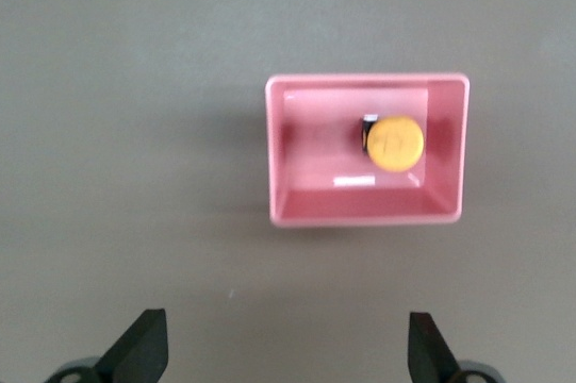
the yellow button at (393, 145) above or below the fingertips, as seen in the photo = Above.
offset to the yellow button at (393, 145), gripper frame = 6.4 centimeters to the right, 6.4 centimeters up and 13.3 centimeters forward.
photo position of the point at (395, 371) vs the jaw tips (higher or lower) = Lower.
